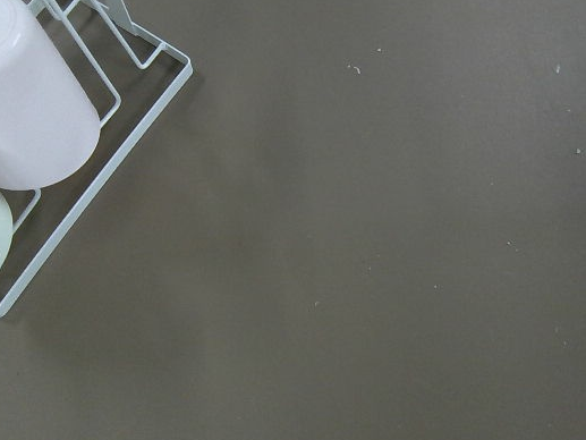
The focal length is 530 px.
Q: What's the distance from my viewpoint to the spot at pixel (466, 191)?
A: 39.6 cm
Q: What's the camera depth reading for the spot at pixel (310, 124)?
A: 40.3 cm
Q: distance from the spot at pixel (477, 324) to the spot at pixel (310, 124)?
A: 19.1 cm
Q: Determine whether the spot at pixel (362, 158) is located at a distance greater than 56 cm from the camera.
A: no
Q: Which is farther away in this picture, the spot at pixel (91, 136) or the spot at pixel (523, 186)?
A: the spot at pixel (523, 186)
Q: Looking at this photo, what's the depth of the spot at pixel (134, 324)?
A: 35.9 cm
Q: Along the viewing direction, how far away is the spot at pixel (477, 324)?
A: 37.1 cm
